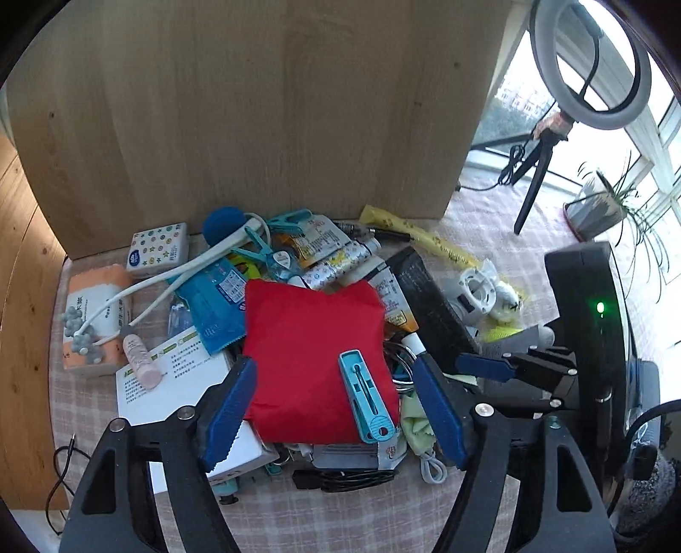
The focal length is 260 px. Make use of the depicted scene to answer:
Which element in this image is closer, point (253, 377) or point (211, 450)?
point (211, 450)

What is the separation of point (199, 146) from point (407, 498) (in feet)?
1.260

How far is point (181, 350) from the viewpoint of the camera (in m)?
0.177

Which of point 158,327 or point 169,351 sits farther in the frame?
point 158,327

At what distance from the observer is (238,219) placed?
248 millimetres

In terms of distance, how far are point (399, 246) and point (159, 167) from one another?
27.7 centimetres

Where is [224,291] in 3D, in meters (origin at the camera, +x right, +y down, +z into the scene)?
(-0.099, 0.002, 0.218)

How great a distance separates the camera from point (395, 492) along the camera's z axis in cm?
18.8

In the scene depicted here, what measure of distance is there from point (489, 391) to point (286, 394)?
0.214m

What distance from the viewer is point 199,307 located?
0.651 ft

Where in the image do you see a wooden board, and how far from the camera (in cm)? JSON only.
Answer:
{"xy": [255, 106], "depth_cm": 17.7}

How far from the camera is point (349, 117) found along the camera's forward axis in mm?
203

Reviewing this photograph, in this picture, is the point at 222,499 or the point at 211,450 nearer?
the point at 211,450

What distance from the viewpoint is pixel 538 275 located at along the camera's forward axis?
322mm

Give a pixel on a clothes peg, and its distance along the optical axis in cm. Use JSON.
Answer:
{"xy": [365, 395], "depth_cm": 13.7}

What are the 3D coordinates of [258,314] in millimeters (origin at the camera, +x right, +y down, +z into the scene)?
(-53, 17, 175)

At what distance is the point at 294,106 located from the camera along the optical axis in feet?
0.607

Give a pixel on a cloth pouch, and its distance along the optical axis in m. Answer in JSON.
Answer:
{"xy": [315, 348], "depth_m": 0.162}

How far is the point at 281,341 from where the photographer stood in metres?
0.163

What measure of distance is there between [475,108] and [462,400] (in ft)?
0.918
